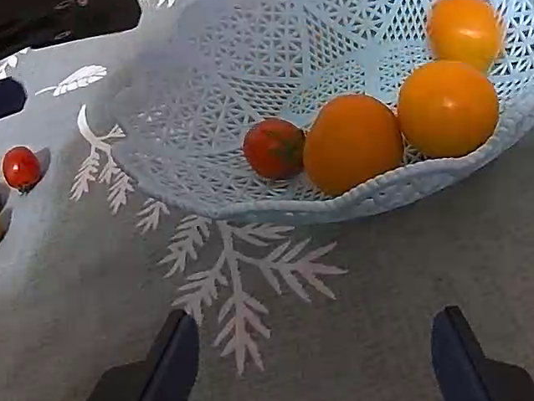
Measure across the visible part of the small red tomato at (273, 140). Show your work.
Actual span ≈ 2.7 cm
Edges: (270, 181), (276, 118)
Apparent span = sqrt((276 - 270)^2 + (181 - 118)^2) = 63 px
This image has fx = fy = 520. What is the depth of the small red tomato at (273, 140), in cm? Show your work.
Distance = focal length * actual span / apparent span = 520 * 2.7 / 63 = 22.3 cm
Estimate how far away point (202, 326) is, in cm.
18.2
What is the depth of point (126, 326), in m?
0.20
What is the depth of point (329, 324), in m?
0.16
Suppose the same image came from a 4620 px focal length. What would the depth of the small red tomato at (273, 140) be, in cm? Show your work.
Distance = focal length * actual span / apparent span = 4620 * 2.7 / 63 = 198.0 cm
